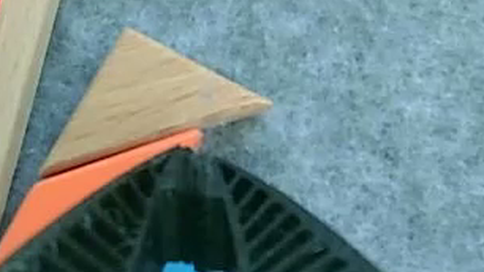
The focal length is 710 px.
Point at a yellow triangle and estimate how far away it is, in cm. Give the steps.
Location: (147, 95)
Endpoints: (125, 31), (156, 138)
Apparent span = sqrt((156 - 125)**2 + (138 - 31)**2) = 111 px
Real span ~ 2.3 cm
Distance from the camera = focal length * real span / apparent span = 710 * 2.3 / 111 = 14.7 cm
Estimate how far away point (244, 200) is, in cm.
11.0
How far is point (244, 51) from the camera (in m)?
0.155
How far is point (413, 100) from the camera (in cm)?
15.4
